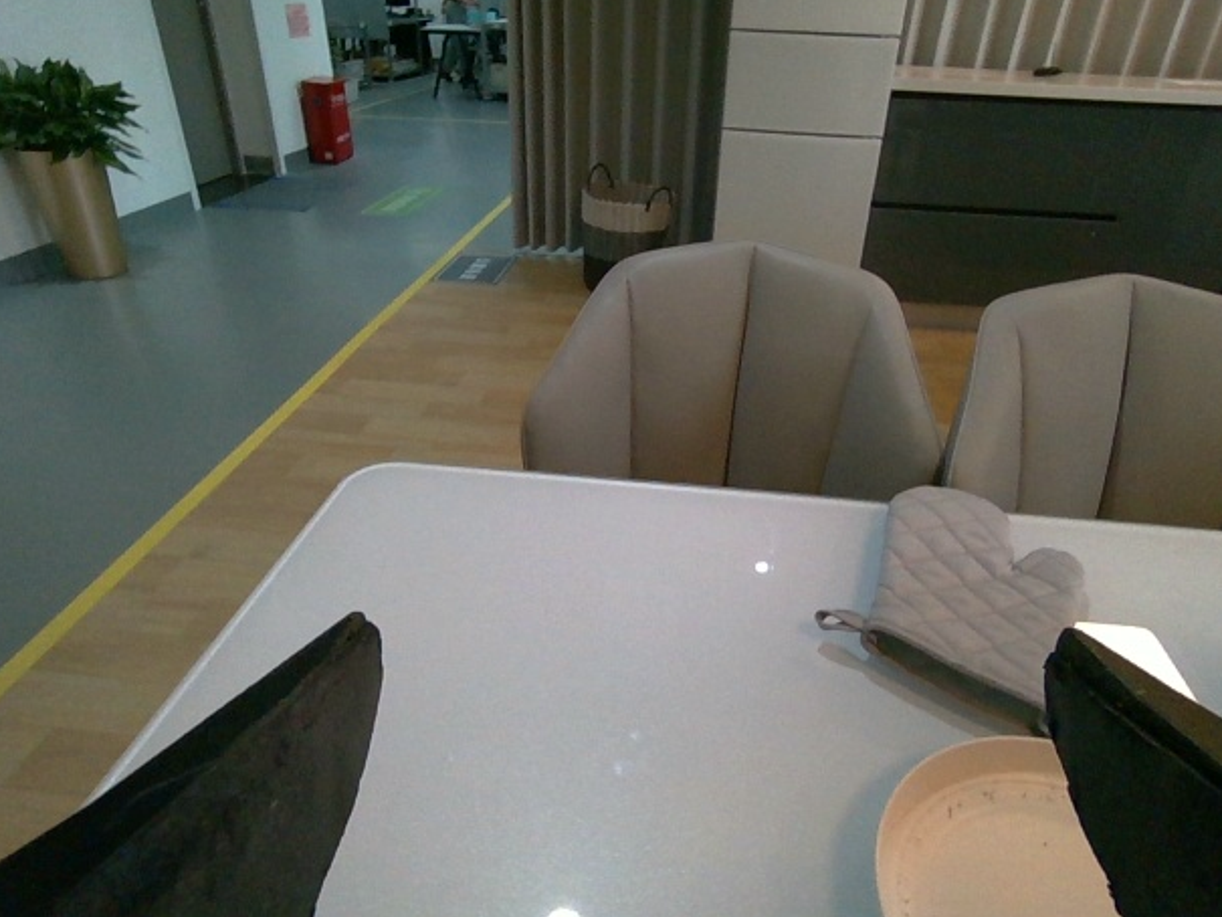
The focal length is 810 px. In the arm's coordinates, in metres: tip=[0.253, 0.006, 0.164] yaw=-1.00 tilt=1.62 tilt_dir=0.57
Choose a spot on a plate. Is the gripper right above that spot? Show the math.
Plate: pixel (938, 841)
Where the gripper would land: below the picture
Gap right in the picture ~ 0.174 m
Gap up in the picture ~ 0.229 m
Picture right, in the arm's axes = (cos(yaw), sin(yaw)) = (cos(-1.00), sin(-1.00)) = (0.540, -0.841)
Picture up, in the arm's axes = (-sin(yaw), cos(yaw)) = (0.841, 0.540)
Move = gap right * picture right + gap up * picture up = 0.174 * (0.540, -0.841) + 0.229 * (0.841, 0.540) = (0.287, -0.023) m
Target = tip + move = (0.253, 0.006) + (0.287, -0.023) = (0.540, -0.017) m
Distance to move = sqrt(0.287**2 + (-0.023)**2) = 0.288 m
Lined up (within 0.02 m)? 0.288 >= 0.02, so no
